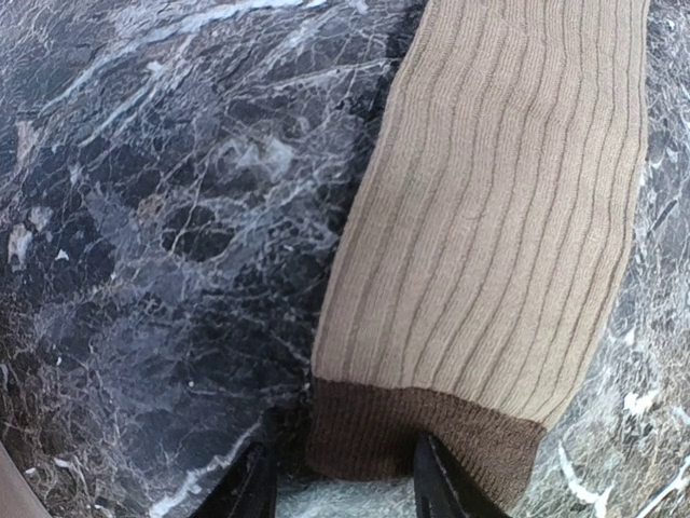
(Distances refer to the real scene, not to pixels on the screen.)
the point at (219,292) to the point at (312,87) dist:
58 millimetres
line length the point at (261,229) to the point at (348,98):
40 millimetres
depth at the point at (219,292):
93 millimetres
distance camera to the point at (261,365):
95 millimetres
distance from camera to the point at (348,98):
88 millimetres
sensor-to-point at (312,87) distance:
88 millimetres
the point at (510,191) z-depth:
87 millimetres
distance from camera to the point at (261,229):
91 millimetres
